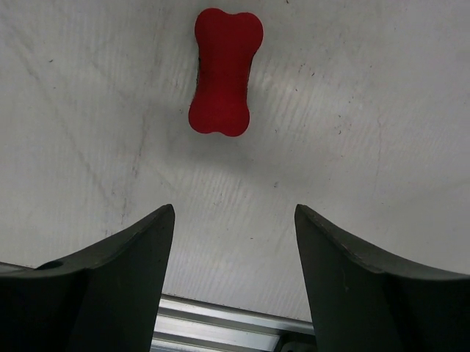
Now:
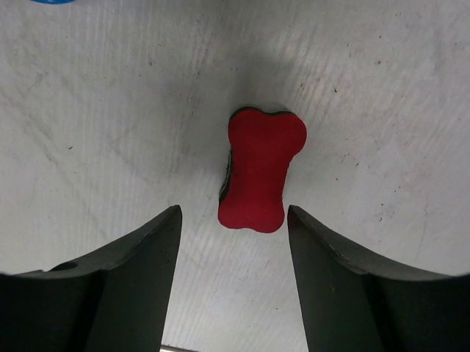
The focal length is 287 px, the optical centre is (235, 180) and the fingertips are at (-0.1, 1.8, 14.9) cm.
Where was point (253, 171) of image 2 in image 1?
[218, 68]
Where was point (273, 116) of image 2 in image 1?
[234, 16]
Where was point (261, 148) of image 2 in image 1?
[224, 44]
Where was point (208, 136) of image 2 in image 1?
[178, 47]
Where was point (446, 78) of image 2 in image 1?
out of view
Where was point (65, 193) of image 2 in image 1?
[44, 111]
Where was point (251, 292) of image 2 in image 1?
[226, 219]
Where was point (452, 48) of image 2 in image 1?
out of view
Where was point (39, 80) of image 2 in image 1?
out of view
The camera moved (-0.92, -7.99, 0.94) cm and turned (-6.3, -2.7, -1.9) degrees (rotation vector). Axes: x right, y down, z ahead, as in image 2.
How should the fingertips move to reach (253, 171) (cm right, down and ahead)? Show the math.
Match in image 1: (218, 68)
Lens distortion: small
Without the rotation = (218, 68) rotated by (6.3, 2.7, 1.9) degrees = (235, 30)
Disparity in y = 30 − 171 = -141 px
Pixels from centre = 30 − 180 = -150 px
Depth = (focal length × move down − pixels from centre × move ahead) / disparity = (287 × (-7.99) − (-150) × 0.94) / (-141) = (-2293.13 − (-141)) / (-141) = -2152.13 / (-141) = 15.3 cm
Right of the camera = (x − centre x) × depth / focal length = (253 − 235) × 15.3 / 287 = 1.0 cm
Down from the camera = (y − centre y) × depth / focal length = (171 − 180) × 15.3 / 287 = -0.5 cm
From the fingertips = (right, down, depth) − fingertips = (1.0, -0.5, 15.3) − (-0.1, 1.8, 14.9) = (1.1, -2.3, 0.4) cm
Between the fingers? no
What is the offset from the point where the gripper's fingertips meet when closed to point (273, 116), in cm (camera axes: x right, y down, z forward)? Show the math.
Match in image 1: (234, 16)
Lens distortion: small
Without the rotation = (234, 16) rotated by (6.3, 2.7, 1.9) degrees = (254, -29)
Disparity in y = -29 − 116 = -145 px
Pixels from centre = -29 − 180 = -209 px
Depth = (focal length × move down − pixels from centre × move ahead) / disparity = (287 × (-7.99) − (-209) × 0.94) / (-145) = (-2293.13 − (-196.46)) / (-145) = -2096.67 / (-145) = 14.5 cm
Right of the camera = (x − centre x) × depth / focal length = (273 − 235) × 14.5 / 287 = 1.9 cm
Down from the camera = (y − centre y) × depth / focal length = (116 − 180) × 14.5 / 287 = -3.2 cm
From the fingertips = (right, down, depth) − fingertips = (1.9, -3.2, 14.5) − (-0.1, 1.8, 14.9) = (2.0, -5.0, -0.4) cm
Between the fingers? no
